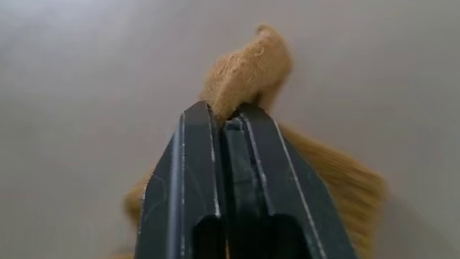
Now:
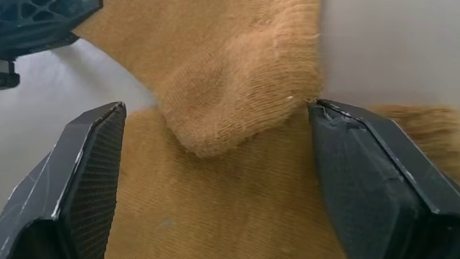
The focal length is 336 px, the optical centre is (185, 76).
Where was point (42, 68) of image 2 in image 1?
[38, 120]
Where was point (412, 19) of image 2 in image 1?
out of view
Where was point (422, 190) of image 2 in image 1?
on the gripper
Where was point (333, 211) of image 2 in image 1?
on the gripper
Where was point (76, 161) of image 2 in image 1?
on the gripper
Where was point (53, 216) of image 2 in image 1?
on the gripper
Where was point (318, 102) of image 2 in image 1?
on the gripper
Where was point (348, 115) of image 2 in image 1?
on the gripper
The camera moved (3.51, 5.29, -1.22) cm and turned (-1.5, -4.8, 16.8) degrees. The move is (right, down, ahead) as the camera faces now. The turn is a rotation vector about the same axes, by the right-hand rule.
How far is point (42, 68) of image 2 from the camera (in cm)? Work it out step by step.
Same point in image 1: (38, 120)
Lens distortion: small
Without the rotation = (38, 120) rotated by (1.5, 4.8, -16.8) degrees = (87, 145)
Parallax in y = 145 - 68 = 77 px
Pixels from centre = 145 - 76 = 69 px
Depth = (focal length · move down - pixels from centre · move ahead) / parallax = (336 · 5.29 - 69 · (-1.22)) / 77 = (1777.44 - (-84.18)) / 77 = 1861.62 / 77 = 24.2 cm
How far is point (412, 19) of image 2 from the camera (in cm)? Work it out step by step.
Same point in image 1: out of view, so can't triangulate
Depth ≈ 10.5 cm
